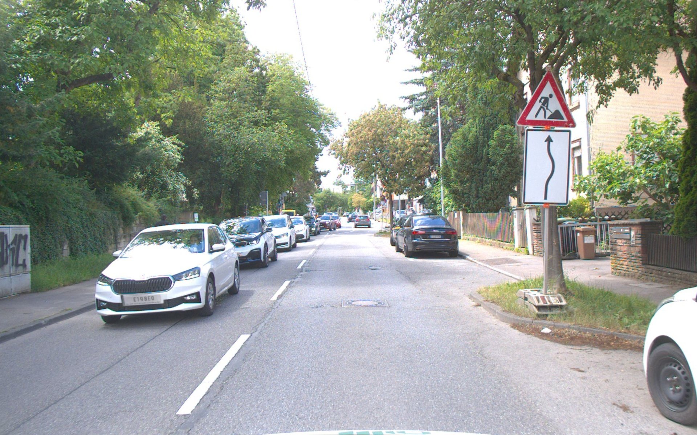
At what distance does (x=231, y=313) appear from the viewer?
966 centimetres

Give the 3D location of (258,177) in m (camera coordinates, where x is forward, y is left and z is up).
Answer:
(51.29, 8.39, 3.09)

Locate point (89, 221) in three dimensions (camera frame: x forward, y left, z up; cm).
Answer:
(2099, 947, -25)

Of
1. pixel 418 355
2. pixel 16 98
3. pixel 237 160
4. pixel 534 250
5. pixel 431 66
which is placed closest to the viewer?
pixel 418 355

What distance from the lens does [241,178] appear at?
50457 mm

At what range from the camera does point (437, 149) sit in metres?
40.2

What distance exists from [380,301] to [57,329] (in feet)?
17.3

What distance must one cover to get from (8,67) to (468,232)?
21.7 meters

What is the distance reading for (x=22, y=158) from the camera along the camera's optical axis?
522 inches

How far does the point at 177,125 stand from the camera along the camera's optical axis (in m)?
38.4

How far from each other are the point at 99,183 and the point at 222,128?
68.0 ft

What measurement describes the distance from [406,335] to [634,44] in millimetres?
4319

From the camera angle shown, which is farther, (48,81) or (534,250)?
(534,250)

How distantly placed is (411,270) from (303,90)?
1479 inches

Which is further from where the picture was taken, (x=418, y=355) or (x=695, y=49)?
(x=695, y=49)

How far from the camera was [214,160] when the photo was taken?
46.8 meters

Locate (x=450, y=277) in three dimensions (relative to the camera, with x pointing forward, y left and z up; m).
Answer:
(14.44, -2.37, -1.48)

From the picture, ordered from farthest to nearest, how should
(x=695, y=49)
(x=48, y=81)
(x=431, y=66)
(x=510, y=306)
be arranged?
(x=48, y=81)
(x=431, y=66)
(x=510, y=306)
(x=695, y=49)

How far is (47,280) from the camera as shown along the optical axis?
13.6 m

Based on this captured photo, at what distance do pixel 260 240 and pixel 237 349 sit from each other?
1119 centimetres

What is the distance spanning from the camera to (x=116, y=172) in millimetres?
23042

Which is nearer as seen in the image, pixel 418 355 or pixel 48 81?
pixel 418 355

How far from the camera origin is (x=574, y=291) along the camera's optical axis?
29.8 ft
